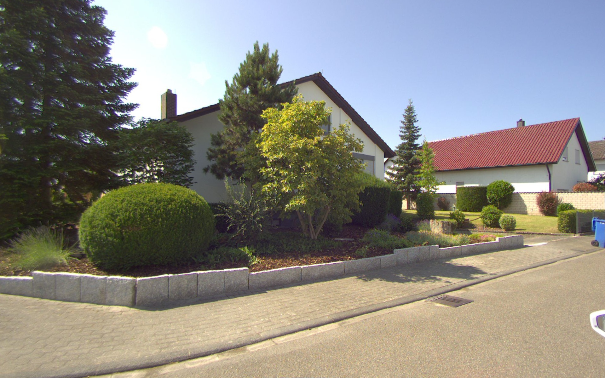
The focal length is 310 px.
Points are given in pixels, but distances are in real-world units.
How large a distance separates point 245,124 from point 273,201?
325 cm

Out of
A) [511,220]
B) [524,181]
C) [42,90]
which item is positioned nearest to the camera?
[42,90]

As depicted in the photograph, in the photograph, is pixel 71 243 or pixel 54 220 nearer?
pixel 71 243

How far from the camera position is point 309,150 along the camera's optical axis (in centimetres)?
699

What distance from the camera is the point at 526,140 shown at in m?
28.0

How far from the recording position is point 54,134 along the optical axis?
8.94 meters

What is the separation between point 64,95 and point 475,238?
14.0 metres

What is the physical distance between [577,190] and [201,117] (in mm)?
24508

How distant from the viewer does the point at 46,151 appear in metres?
8.41

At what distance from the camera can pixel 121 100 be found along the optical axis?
1015cm

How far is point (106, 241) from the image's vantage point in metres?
5.13

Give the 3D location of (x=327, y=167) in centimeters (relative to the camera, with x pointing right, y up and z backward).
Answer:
(50, 52, -689)

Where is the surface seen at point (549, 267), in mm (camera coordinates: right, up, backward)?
(5407, -1616, -6851)

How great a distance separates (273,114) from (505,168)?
26962 mm

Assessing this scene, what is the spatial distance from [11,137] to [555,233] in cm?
1914

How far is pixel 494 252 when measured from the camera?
856 cm

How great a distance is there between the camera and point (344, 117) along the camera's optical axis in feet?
23.9

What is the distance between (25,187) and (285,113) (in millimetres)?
8218

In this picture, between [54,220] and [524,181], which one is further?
[524,181]

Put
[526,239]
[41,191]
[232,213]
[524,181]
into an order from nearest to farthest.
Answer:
1. [232,213]
2. [41,191]
3. [526,239]
4. [524,181]

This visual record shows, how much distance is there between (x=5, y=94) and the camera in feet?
25.8

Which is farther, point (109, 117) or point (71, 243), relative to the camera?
point (109, 117)

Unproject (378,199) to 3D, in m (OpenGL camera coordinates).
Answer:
(2.69, -0.27, -11.29)
